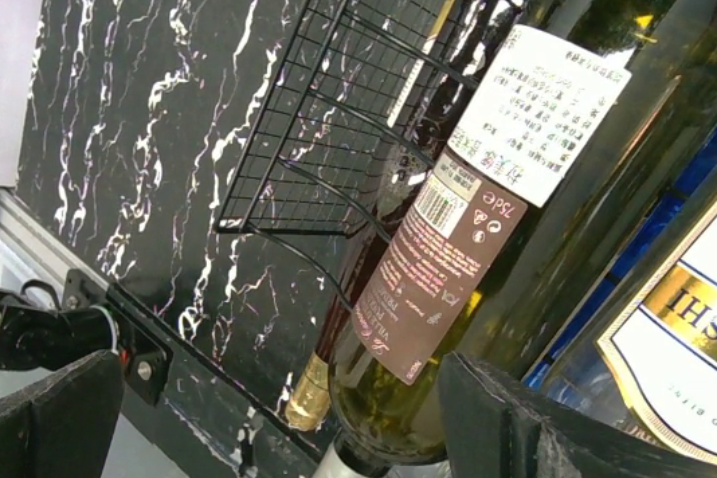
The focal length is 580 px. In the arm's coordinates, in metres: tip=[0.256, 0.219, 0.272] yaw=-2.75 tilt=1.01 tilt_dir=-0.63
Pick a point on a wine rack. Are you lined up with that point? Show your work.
Wine rack: at (355, 66)
Spot straight below the gripper: (425, 331)
Gap right in the picture ≈ -0.150 m
Gap up in the picture ≈ 0.166 m
Picture right, in the arm's axes = (cos(yaw), sin(yaw)) = (cos(-2.75), sin(-2.75)) = (-0.924, -0.382)
Picture up, in the arm's axes = (-sin(yaw), cos(yaw)) = (0.382, -0.924)
Move = gap right × picture right + gap up × picture up = -0.150 × (-0.924, -0.382) + 0.166 × (0.382, -0.924) = (0.202, -0.096) m
Goal = tip + move = (0.256, 0.219) + (0.202, -0.096) = (0.458, 0.123) m
Length of the move = √(0.202² + (-0.096)²) = 0.224 m
Lined up (within 0.02 m)? 0.224 ≥ 0.02, so no
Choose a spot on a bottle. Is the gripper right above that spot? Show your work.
Bottle: at (635, 46)
Spot straight below the gripper: (425, 331)
Gap right in the picture ≈ 0.064 m
Gap up in the picture ≈ 0.088 m
Picture right, in the arm's axes = (cos(yaw), sin(yaw)) = (cos(-2.75), sin(-2.75)) = (-0.924, -0.382)
Picture up, in the arm's axes = (-sin(yaw), cos(yaw)) = (0.382, -0.924)
Move = gap right × picture right + gap up × picture up = 0.064 × (-0.924, -0.382) + 0.088 × (0.382, -0.924) = (-0.026, -0.106) m
Goal = tip + move = (0.256, 0.219) + (-0.026, -0.106) = (0.230, 0.113) m
Length of the move = √((-0.026)² + (-0.106)²) = 0.109 m
Lined up (within 0.02 m)? 0.109 ≥ 0.02, so no
